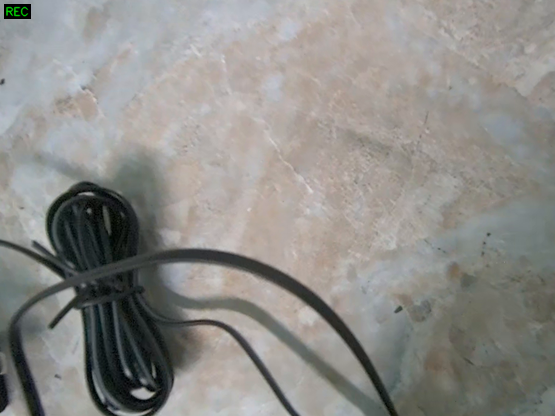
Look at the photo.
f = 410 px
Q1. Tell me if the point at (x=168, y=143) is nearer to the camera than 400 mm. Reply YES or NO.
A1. YES

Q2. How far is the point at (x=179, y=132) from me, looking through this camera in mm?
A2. 150 mm

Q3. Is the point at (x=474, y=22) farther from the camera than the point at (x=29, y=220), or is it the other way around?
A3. The point at (x=29, y=220)

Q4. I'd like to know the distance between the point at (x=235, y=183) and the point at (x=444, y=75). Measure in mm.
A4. 72 mm

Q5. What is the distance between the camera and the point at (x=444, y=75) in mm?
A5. 113 mm

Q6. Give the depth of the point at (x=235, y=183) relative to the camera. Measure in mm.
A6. 138 mm

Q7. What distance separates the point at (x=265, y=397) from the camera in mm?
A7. 125 mm

